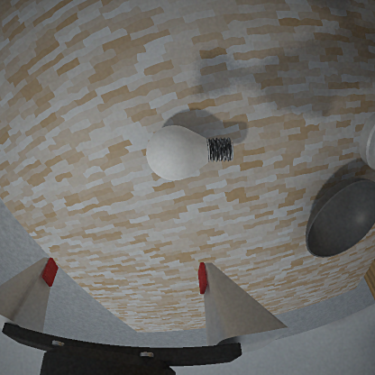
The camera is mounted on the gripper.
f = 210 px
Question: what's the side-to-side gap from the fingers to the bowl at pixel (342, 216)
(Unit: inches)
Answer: About 13 in right, I think.

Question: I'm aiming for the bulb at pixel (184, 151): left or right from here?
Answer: right

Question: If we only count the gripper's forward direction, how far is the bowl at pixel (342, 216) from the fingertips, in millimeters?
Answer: Approx. 142 mm.

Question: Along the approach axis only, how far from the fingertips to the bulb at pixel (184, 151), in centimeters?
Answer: About 11 cm.

